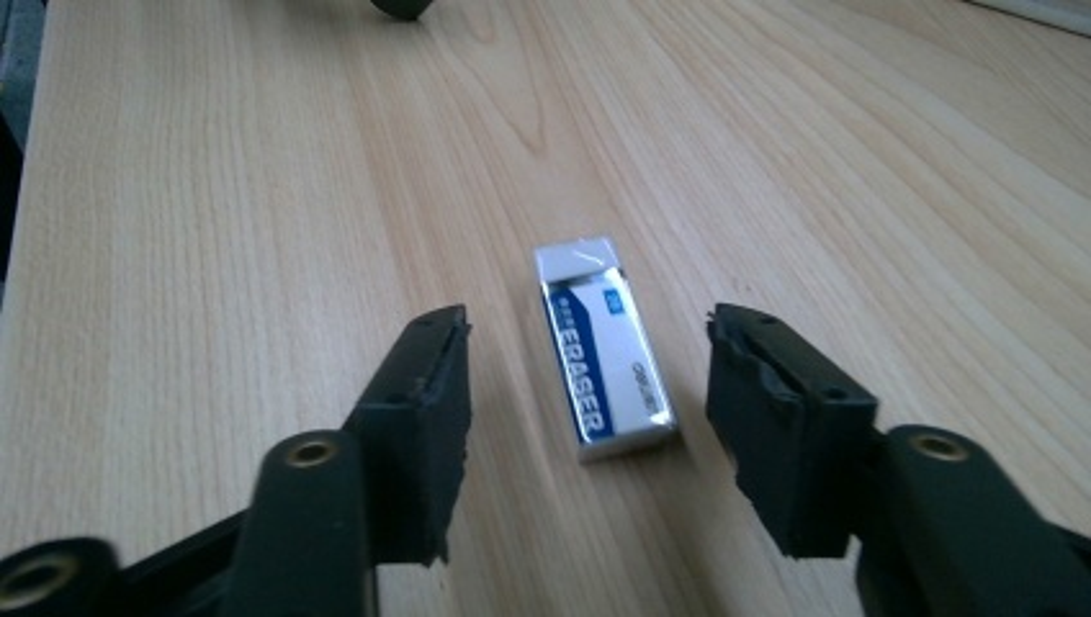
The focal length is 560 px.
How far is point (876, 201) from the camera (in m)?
0.14
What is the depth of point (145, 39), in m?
0.17
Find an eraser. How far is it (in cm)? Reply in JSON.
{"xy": [605, 350], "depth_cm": 10.5}
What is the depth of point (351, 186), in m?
0.14
